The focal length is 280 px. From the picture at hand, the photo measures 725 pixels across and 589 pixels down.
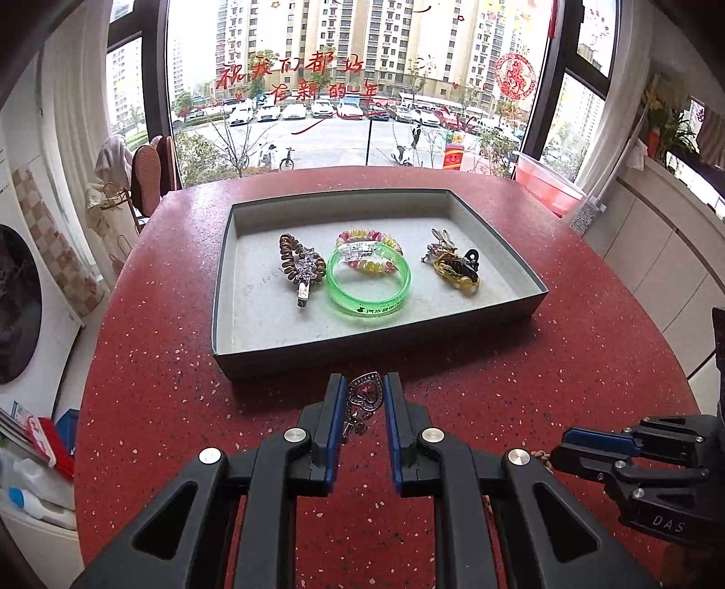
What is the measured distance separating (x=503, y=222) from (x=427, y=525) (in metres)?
0.416

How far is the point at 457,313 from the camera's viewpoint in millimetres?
197

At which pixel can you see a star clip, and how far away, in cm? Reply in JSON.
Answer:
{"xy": [302, 265], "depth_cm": 24.0}

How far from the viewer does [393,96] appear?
88.6 centimetres

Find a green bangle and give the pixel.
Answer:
(369, 286)

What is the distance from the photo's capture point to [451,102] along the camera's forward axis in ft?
3.037

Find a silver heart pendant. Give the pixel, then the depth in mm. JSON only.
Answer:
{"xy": [364, 393], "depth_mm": 128}

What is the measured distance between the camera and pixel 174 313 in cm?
21.6

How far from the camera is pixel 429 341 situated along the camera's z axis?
0.713 ft

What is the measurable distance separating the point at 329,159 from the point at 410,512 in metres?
1.224

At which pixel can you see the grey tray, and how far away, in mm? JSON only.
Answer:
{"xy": [363, 347], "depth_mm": 191}

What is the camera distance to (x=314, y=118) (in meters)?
0.910

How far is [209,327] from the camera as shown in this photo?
0.693ft

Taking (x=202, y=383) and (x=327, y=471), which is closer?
(x=327, y=471)

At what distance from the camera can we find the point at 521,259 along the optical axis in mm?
261

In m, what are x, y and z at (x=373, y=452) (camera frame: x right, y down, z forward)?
(0.005, 0.090, 0.161)

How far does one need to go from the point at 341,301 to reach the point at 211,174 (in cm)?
117.3

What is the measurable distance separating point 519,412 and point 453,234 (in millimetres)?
232

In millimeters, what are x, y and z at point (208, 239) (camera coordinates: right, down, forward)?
(-190, -85, 292)

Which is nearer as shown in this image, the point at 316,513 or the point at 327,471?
the point at 327,471

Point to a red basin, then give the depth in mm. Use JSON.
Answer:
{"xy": [551, 184], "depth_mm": 870}

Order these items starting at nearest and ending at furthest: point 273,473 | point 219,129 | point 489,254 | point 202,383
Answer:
point 273,473 → point 202,383 → point 489,254 → point 219,129

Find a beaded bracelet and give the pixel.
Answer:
[369,236]
